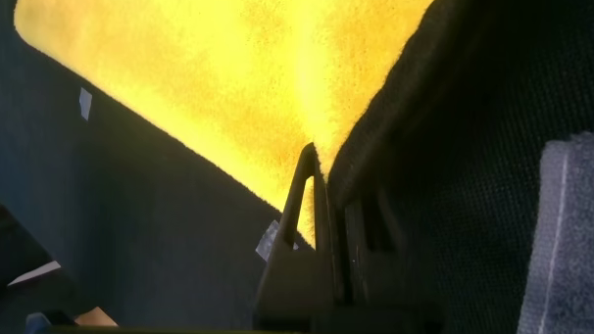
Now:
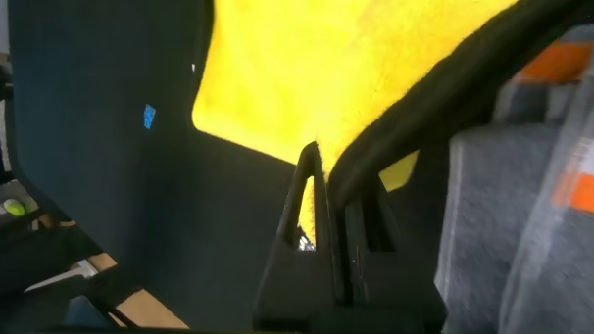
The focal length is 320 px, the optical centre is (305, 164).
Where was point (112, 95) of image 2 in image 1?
[42, 72]
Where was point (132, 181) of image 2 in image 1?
[76, 184]
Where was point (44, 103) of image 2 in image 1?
out of view
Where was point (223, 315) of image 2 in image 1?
out of view
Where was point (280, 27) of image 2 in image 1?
out of view
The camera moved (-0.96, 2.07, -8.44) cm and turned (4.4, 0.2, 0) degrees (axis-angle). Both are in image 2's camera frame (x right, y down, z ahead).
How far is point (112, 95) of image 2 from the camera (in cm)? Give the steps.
Match in image 1: (42, 72)
Lens distortion: small
Corrected for the turn = (42, 72) rotated by (-4.4, -0.2, 0) degrees = (45, 98)
Disparity in x = 45 − 112 = -67 px
Pixels from centre = 45 − 305 = -260 px
Depth = (focal length × move right − pixels from centre × move ahead) / disparity = (320 × (-0.96) − (-260) × (-8.44)) / (-67) = (-307.2 − 2194.4) / (-67) = -2501.6 / (-67) = 37.3 cm
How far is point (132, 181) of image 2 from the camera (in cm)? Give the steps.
Match in image 1: (76, 184)
Lens distortion: small
Corrected for the turn = (76, 184) rotated by (-4.4, -0.2, 0) degrees = (73, 209)
Disparity in x = 73 − 132 = -59 px
Pixels from centre = 73 − 305 = -232 px
Depth = (focal length × move right − pixels from centre × move ahead) / disparity = (320 × (-0.96) − (-232) × (-8.44)) / (-59) = (-307.2 − 1958.08) / (-59) = -2265.28 / (-59) = 38.4 cm
